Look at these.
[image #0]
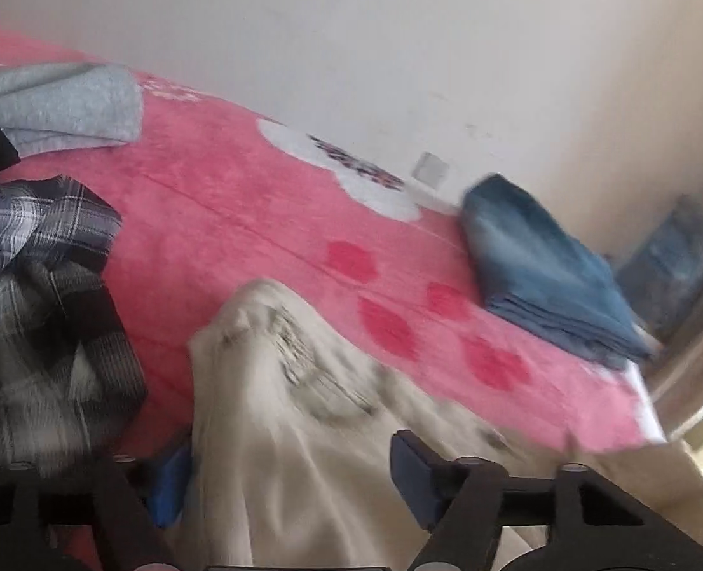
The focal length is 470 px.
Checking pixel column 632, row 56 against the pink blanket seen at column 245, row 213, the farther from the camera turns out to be pixel column 632, row 56.
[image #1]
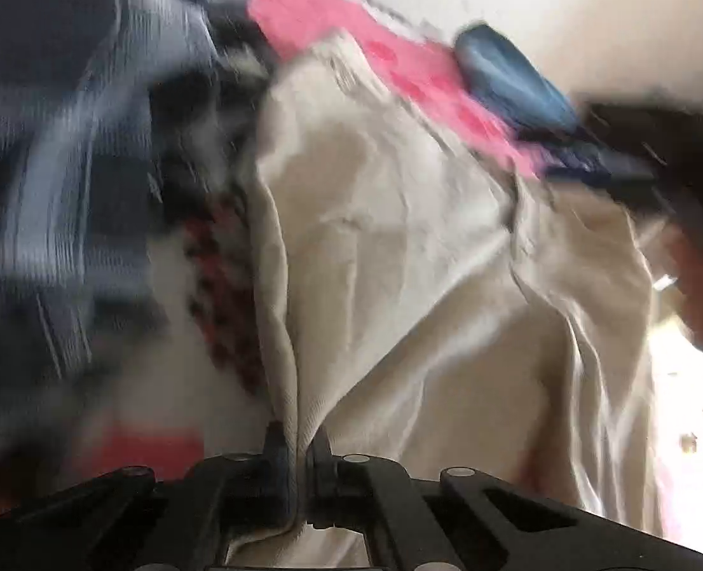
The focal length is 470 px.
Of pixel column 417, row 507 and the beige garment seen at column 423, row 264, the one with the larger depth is the beige garment seen at column 423, row 264.
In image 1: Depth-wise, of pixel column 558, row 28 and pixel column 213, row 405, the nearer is pixel column 213, row 405.
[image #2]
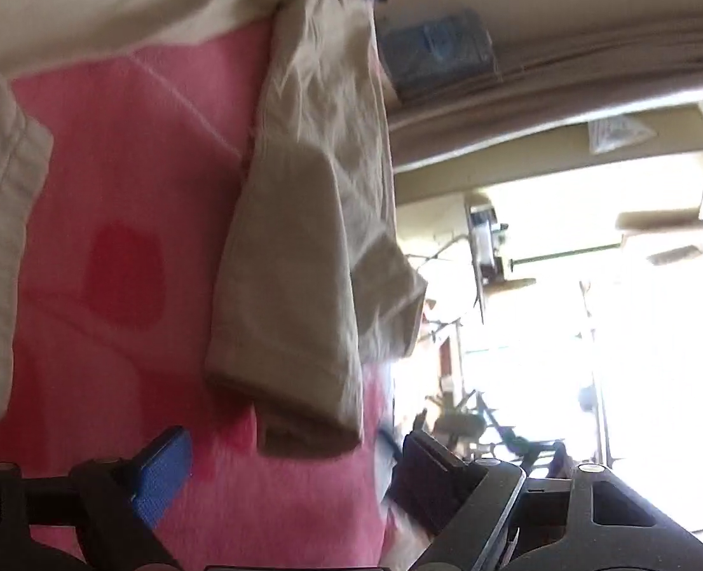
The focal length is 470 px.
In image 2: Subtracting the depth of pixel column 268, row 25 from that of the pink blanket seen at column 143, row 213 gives -14.5 cm.
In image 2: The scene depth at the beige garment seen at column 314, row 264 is 22.4 cm.
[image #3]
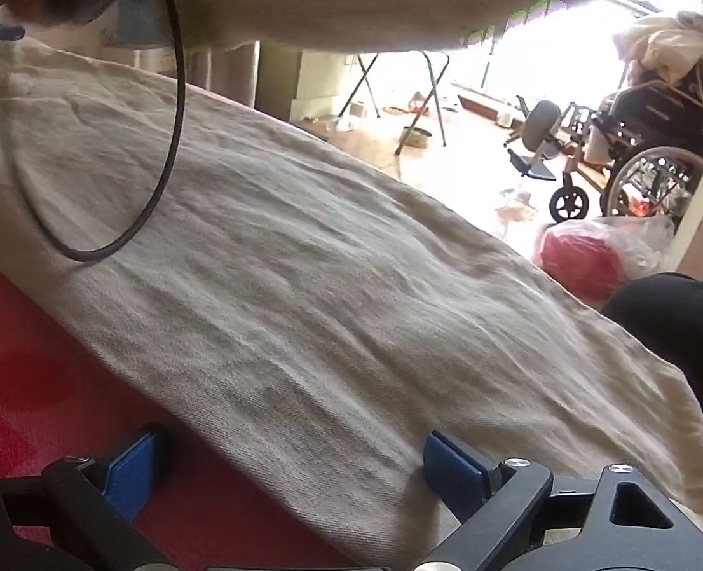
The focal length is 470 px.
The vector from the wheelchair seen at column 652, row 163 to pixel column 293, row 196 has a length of 161.1 cm.
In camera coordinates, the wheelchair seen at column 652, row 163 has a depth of 137.7 cm.
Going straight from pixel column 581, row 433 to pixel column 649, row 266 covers 118.7 cm.
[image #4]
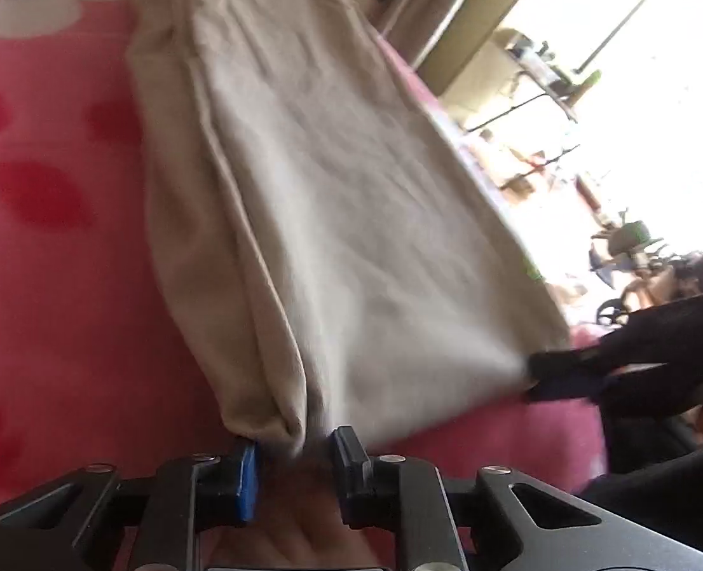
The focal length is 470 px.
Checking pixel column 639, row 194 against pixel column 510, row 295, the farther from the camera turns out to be pixel column 639, row 194.
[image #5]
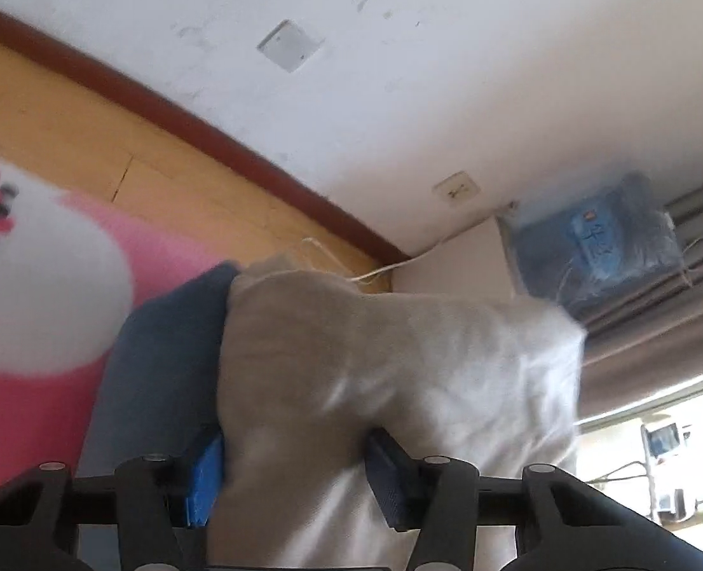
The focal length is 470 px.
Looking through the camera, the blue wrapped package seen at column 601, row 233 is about 95.2 cm away.
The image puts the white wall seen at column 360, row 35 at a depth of 76.6 cm.
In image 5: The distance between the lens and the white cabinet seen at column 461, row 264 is 118.0 cm.
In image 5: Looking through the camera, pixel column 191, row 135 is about 95.4 cm away.
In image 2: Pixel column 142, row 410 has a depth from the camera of 16.5 cm.
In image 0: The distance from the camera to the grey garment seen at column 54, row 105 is 26.4 cm.
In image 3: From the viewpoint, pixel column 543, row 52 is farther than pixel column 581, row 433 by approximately 237.8 cm.
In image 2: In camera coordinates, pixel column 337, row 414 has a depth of 20.6 cm.
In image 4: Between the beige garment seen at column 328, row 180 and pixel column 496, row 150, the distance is 228.2 cm.
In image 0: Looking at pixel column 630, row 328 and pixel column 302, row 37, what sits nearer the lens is pixel column 630, row 328.
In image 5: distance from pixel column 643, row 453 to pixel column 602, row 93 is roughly 104.6 cm
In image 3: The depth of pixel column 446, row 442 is 13.5 cm.
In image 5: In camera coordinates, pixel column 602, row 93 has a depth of 79.3 cm.
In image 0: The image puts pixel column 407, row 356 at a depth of 32.4 cm.
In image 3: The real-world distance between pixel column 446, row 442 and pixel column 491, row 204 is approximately 180.9 cm.
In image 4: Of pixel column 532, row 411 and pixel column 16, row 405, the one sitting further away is pixel column 532, row 411.
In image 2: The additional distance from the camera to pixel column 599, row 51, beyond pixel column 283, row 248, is 126.9 cm.
